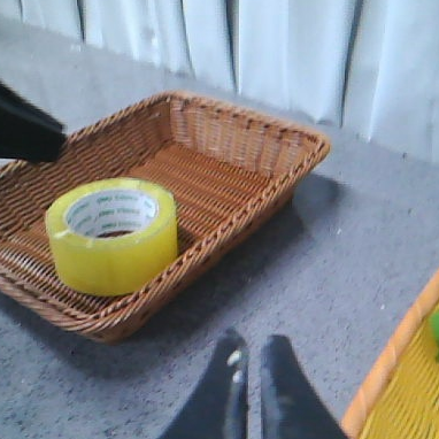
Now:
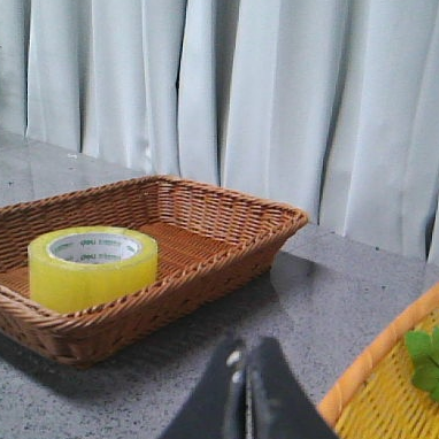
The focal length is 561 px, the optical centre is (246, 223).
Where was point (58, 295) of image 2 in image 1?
[82, 275]
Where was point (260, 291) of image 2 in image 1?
[282, 227]
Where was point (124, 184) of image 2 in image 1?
[134, 109]
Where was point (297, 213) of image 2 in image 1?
[318, 140]
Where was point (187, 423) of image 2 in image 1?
on the gripper
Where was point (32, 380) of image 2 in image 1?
[69, 361]
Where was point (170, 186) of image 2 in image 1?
[182, 104]
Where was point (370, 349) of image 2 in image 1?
[394, 341]
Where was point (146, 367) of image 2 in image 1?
[175, 336]
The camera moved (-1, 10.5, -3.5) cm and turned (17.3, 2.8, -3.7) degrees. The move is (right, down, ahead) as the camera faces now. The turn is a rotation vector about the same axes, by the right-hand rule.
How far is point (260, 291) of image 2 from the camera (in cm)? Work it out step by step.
In image 1: (282, 227)
Lens distortion: small
With the camera's turn undone = (282, 227) rotated by (-17.3, -2.8, 3.7) degrees = (249, 403)
Disparity in y = 403 - 291 = 112 px
Pixels from centre = 403 - 223 = 180 px
Depth = (focal length * move down - pixels from centre * move ahead) / disparity = (561 * 10.5 - 180 * (-3.5)) / 112 = (5890.5 - (-630)) / 112 = 6520.5 / 112 = 58.2 cm
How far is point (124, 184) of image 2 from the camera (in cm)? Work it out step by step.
In image 1: (134, 109)
Lens distortion: small
With the camera's turn undone = (134, 109) rotated by (-17.3, -2.8, 3.7) degrees = (109, 272)
Disparity in y = 272 - 184 = 88 px
Pixels from centre = 272 - 223 = 49 px
Depth = (focal length * move down - pixels from centre * move ahead) / disparity = (561 * 10.5 - 49 * (-3.5)) / 88 = (5890.5 - (-171.5)) / 88 = 6062 / 88 = 68.9 cm
